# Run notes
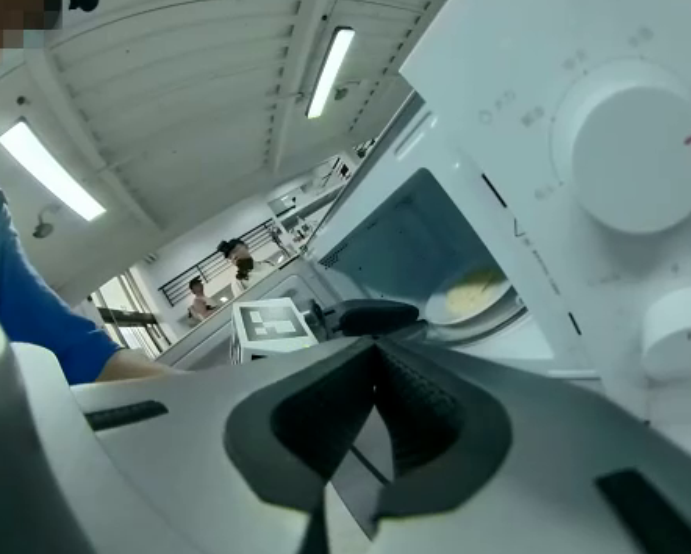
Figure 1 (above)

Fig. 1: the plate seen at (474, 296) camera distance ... 266 millimeters.
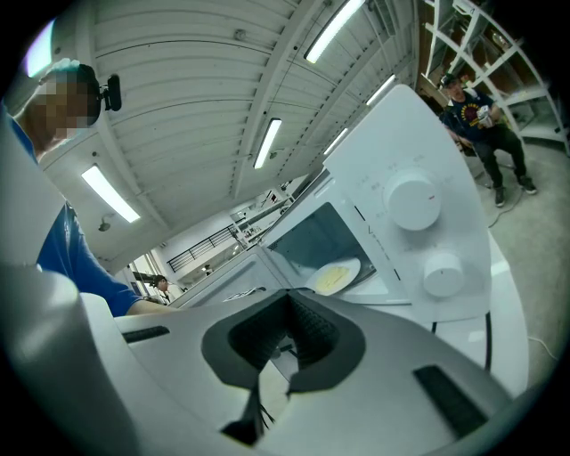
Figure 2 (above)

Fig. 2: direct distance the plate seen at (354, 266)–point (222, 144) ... 2460 millimeters.
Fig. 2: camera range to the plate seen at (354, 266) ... 276 millimeters.
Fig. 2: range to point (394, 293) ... 153 millimeters.
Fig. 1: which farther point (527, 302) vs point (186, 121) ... Point (186, 121).
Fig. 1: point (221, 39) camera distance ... 1092 millimeters.
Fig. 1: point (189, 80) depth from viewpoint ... 1279 millimeters.
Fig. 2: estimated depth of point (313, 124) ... 2720 millimeters.
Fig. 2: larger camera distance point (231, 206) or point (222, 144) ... Point (231, 206).
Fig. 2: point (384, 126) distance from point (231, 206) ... 3596 millimeters.
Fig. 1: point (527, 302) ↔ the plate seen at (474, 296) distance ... 149 millimeters.
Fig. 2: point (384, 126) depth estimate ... 66 millimeters.
